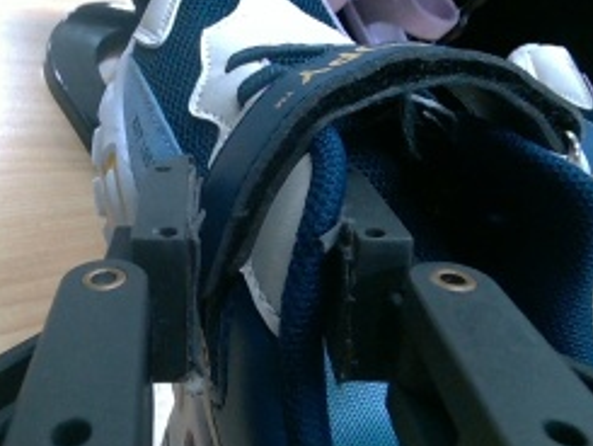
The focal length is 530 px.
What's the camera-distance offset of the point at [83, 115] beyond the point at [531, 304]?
21.8 cm

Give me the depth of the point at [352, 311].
8.4 cm

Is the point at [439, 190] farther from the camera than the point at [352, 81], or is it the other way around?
the point at [439, 190]

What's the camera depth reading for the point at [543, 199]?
10.2 cm

